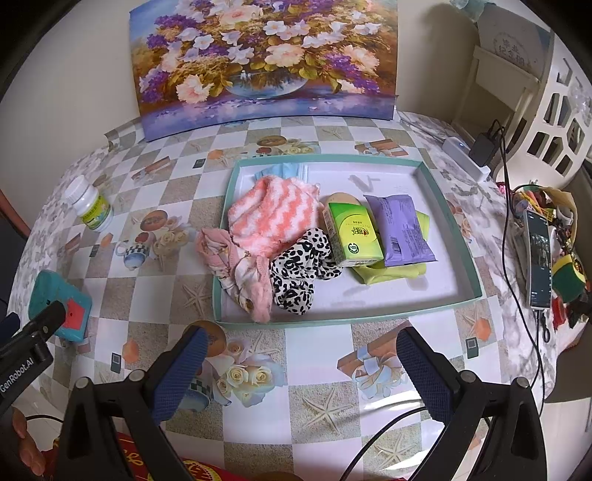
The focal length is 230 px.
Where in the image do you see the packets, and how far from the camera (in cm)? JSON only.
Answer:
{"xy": [403, 229], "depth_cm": 23.0}

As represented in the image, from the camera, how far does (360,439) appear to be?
0.16m

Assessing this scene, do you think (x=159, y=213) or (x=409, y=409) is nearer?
(x=409, y=409)

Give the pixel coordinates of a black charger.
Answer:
(485, 147)

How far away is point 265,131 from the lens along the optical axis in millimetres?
386

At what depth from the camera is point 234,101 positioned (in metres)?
0.38

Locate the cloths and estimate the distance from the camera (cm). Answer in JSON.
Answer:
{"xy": [273, 218], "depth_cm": 21.6}

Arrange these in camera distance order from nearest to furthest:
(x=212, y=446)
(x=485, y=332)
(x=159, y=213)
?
(x=212, y=446) < (x=485, y=332) < (x=159, y=213)

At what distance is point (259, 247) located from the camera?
0.22 metres

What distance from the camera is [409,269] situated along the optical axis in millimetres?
218

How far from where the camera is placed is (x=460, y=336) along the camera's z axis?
20.6 centimetres

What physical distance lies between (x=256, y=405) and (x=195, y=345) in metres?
0.14

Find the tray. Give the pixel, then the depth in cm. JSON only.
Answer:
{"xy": [437, 194], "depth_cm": 27.9}

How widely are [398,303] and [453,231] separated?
13.1 centimetres

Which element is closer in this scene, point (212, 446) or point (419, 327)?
point (212, 446)

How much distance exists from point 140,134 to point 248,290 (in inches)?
22.67

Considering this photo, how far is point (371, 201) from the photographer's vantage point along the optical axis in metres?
0.25

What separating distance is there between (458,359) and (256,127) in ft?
1.66

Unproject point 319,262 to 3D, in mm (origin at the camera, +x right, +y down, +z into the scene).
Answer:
(19, 2, 223)

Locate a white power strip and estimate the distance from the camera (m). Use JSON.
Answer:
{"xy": [464, 157], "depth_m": 0.337}

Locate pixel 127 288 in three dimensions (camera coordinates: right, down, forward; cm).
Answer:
(-23.1, 3.7, 23.8)

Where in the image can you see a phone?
[538,259]

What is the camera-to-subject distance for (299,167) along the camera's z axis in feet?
0.96
